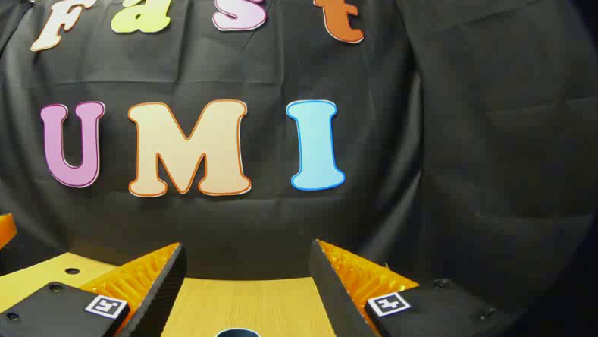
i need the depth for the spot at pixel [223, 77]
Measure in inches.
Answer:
28.1 in
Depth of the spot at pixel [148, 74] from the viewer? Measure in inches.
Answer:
24.2 in
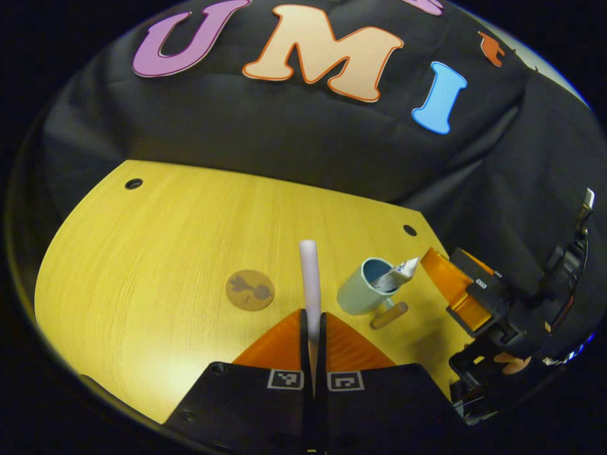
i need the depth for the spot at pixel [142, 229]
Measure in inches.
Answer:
13.8 in
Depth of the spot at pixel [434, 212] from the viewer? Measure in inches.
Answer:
33.2 in
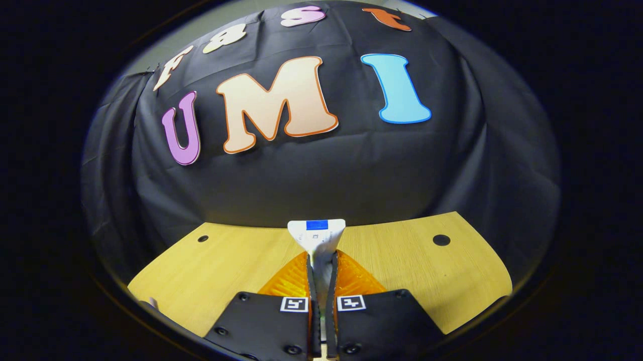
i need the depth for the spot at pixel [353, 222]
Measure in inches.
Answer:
20.8 in
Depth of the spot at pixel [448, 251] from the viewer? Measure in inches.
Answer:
11.4 in
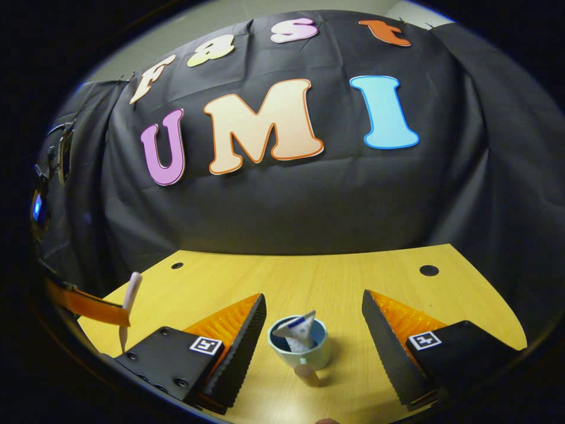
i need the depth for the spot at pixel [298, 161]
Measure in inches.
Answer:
21.2 in
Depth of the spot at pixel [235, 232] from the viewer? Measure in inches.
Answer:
26.0 in
